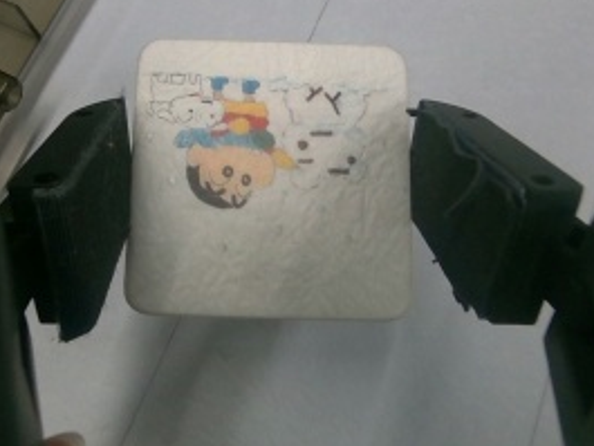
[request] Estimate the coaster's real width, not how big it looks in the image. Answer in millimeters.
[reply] The coaster measures 60 mm across.
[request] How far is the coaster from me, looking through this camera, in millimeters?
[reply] The estimated depth of the coaster from the camera is 103 mm.
